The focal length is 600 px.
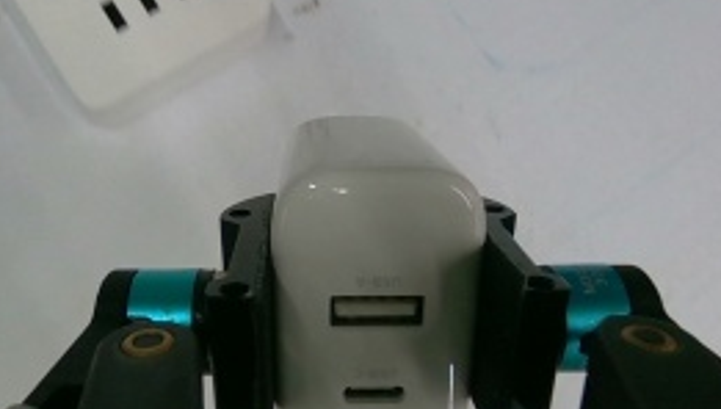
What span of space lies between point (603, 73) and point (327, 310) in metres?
0.26

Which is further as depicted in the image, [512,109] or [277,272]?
[512,109]

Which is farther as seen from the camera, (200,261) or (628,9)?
(628,9)

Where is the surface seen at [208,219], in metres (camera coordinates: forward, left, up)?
(0.255, 0.066, -0.007)

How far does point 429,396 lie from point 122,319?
0.05 m

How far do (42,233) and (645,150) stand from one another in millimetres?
283

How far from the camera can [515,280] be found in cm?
8.5

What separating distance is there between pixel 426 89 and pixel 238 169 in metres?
0.10

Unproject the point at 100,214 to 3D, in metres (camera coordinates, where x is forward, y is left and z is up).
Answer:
(0.244, 0.109, -0.004)

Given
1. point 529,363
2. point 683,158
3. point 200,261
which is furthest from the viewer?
point 683,158

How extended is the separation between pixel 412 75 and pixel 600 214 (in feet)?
0.37

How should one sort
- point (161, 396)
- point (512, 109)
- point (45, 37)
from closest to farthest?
point (161, 396) → point (45, 37) → point (512, 109)

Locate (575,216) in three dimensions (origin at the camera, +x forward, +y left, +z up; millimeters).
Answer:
(298, -102, -7)

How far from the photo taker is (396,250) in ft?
0.30

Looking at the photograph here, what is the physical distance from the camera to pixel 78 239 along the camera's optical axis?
0.790ft

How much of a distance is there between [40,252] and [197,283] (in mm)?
183

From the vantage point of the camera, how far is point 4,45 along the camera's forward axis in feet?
0.79

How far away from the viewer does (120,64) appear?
22.6 cm

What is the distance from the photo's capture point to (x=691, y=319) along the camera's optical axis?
309mm

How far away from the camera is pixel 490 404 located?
3.64 inches

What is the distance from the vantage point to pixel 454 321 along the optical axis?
0.310 ft

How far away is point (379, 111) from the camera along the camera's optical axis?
27.9 cm

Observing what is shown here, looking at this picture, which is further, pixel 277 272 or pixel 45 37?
pixel 45 37
